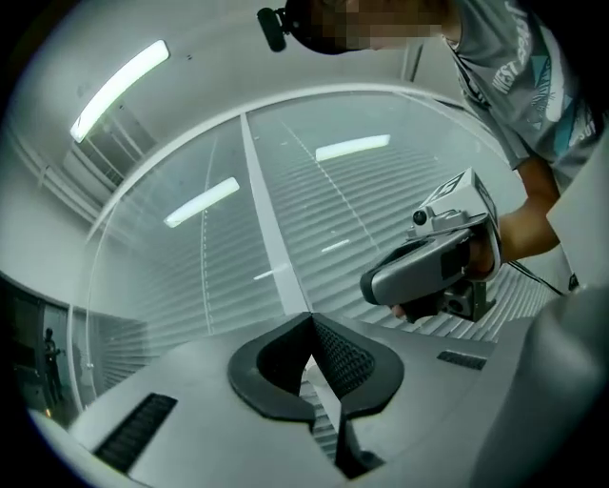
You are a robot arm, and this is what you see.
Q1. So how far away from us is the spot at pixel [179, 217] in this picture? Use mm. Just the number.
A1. 369

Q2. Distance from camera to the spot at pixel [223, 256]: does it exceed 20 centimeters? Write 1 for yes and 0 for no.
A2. 1

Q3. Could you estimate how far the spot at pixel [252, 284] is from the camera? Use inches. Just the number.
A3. 10.0

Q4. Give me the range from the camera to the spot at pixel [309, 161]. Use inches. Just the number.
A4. 15.9

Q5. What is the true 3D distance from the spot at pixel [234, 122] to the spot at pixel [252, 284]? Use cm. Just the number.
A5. 100.8

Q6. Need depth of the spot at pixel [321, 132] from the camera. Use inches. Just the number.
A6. 19.2

